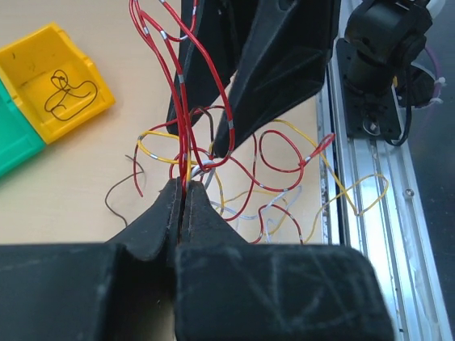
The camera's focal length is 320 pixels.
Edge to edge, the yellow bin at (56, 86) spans 11.9 centimeters.
